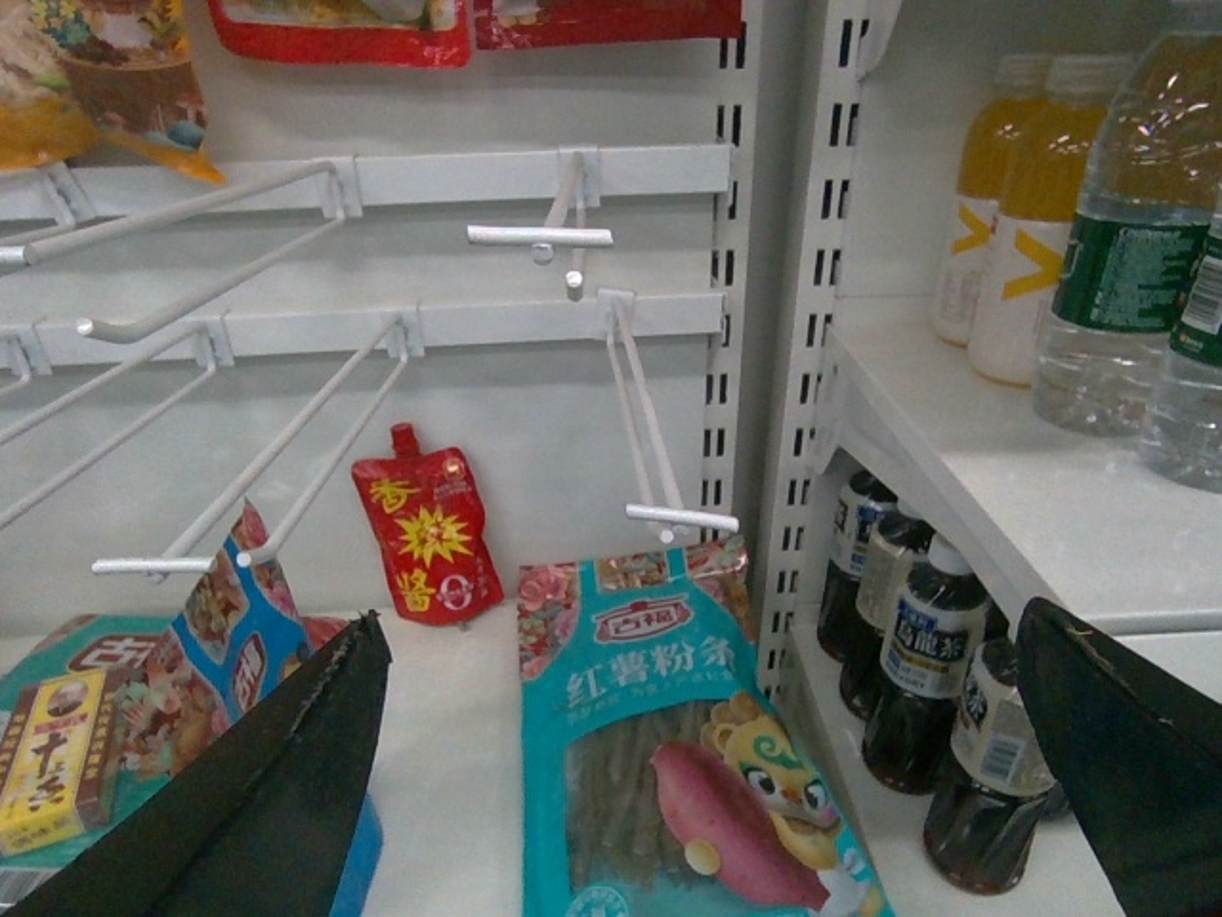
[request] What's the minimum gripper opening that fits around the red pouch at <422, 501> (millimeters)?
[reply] About 90 mm
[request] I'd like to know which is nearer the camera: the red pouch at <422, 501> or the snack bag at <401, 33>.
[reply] The snack bag
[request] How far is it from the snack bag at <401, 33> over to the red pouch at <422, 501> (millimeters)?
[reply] About 330 mm
